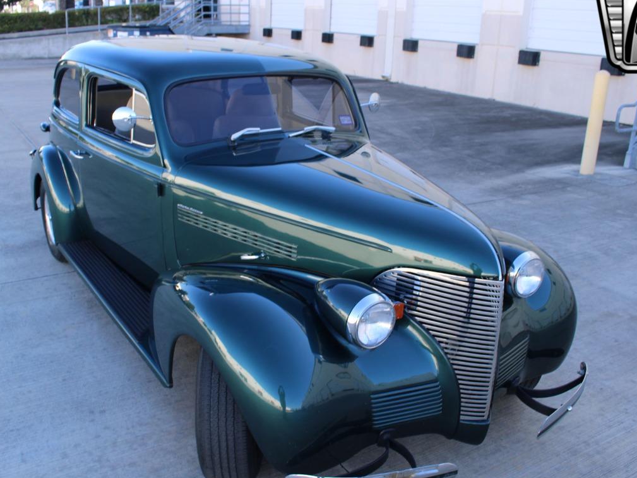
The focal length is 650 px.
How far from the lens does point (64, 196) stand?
467 centimetres

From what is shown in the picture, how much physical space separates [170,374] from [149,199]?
1.11 meters

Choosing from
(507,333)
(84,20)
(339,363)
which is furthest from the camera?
(84,20)

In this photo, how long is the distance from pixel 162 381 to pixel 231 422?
54 centimetres

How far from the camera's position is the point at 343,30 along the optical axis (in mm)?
18871

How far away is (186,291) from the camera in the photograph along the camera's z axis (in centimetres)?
288

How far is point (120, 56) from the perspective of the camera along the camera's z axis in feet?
13.3

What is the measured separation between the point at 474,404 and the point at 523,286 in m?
0.61

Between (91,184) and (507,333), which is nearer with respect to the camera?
(507,333)

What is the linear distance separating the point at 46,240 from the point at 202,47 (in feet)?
8.36

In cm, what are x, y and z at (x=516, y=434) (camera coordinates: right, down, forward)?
(98, 97, 325)

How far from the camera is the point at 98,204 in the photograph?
4.37 m

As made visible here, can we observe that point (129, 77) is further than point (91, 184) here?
No

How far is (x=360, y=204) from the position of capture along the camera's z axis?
2.94 meters

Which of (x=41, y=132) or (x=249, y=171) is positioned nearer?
(x=249, y=171)

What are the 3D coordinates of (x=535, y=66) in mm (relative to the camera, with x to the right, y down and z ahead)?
(4358, -3461, 13156)

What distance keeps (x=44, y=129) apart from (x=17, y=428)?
9.84ft

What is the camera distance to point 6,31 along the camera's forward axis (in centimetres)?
2716

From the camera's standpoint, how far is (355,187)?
10.1 ft

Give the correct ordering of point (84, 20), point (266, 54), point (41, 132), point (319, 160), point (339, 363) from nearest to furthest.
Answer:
point (339, 363) < point (319, 160) < point (266, 54) < point (41, 132) < point (84, 20)

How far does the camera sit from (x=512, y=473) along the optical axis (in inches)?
117

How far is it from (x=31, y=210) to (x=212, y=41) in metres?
3.14

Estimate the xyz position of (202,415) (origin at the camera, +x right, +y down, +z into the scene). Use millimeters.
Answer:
(-480, 730, 2688)
